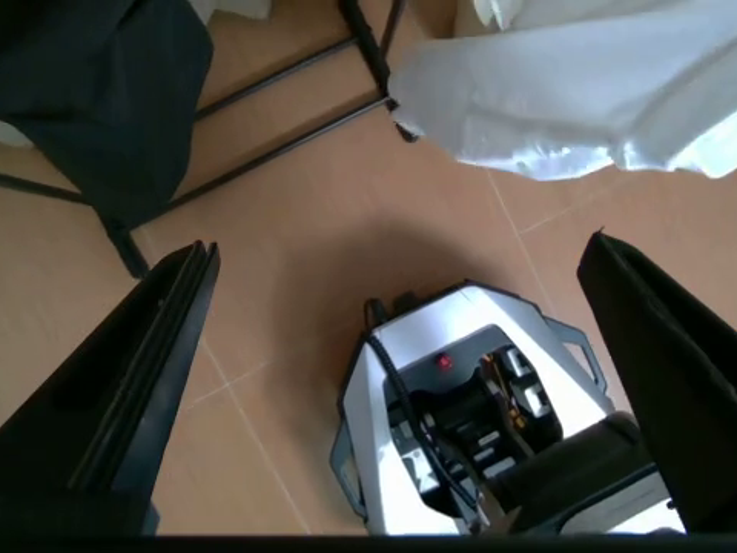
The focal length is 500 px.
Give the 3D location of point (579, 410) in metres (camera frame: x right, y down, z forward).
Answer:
(0.457, 0.293, 1.100)

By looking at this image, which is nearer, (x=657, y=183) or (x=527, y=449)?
(x=527, y=449)

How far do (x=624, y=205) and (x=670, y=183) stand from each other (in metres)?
0.144

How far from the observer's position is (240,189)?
125.2 centimetres

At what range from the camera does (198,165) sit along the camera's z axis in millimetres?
1233

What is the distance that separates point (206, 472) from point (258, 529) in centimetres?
19.5

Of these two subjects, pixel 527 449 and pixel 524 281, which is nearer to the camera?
pixel 527 449

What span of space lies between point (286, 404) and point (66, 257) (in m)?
0.653

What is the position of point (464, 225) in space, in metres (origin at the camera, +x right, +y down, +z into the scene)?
(0.245, -0.133, 1.312)

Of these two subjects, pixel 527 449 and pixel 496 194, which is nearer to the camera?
pixel 527 449

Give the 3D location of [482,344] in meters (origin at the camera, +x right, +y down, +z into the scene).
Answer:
(0.256, 0.155, 1.145)

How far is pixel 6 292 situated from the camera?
3.946 feet

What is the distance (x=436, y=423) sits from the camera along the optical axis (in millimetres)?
1129

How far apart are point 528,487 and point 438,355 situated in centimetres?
65.2

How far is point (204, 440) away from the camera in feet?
4.072

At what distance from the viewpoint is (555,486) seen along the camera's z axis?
43.7 centimetres

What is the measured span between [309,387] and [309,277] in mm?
282

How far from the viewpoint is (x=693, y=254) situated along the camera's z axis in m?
1.378

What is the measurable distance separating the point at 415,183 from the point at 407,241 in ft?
0.494

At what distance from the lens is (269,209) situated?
126.1 centimetres

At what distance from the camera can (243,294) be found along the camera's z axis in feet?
4.146
